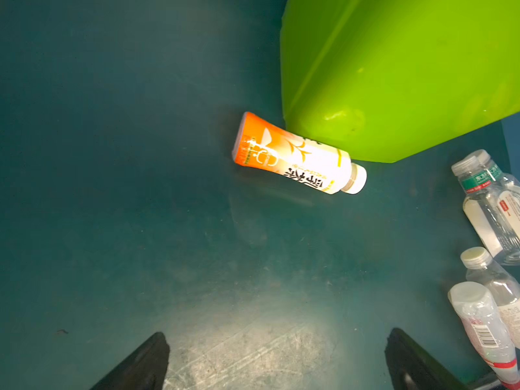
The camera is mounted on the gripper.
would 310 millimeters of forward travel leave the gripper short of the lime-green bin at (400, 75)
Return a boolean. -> false
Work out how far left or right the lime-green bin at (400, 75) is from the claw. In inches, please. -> 4.4 inches to the right
